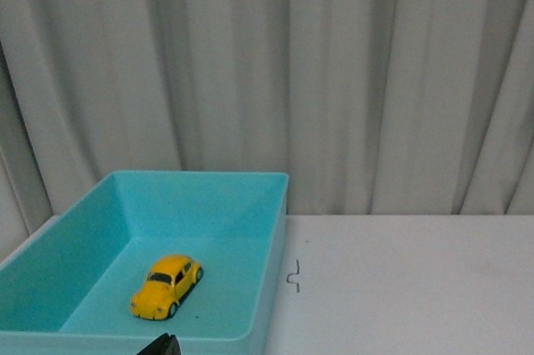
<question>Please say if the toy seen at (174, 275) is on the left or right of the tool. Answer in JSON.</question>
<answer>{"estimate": "left"}</answer>
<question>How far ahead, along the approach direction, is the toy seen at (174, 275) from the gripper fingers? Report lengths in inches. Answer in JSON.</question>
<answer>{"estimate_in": 12.8}</answer>
